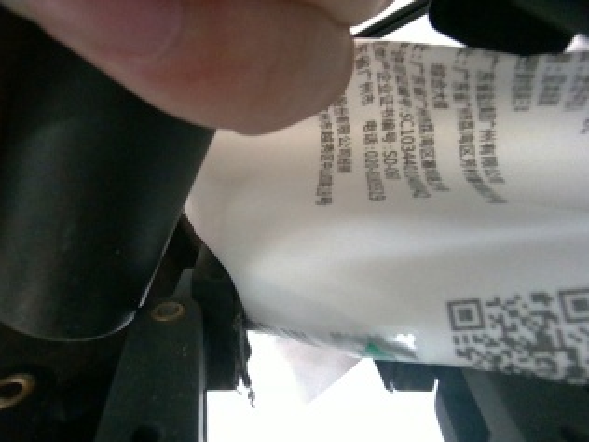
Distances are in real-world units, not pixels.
how far is it the spot at pixel (32, 284) to the spot at pixel (41, 51)
Answer in a sentence. I'd say 4.4 cm.
Measure how far the spot at pixel (110, 118) and the spot at pixel (43, 64) are from each other. Tell me briefly. 1.2 cm
Find the depth of the spot at pixel (110, 118). Tell me briefly. Roughly 6.6 cm from the viewpoint.
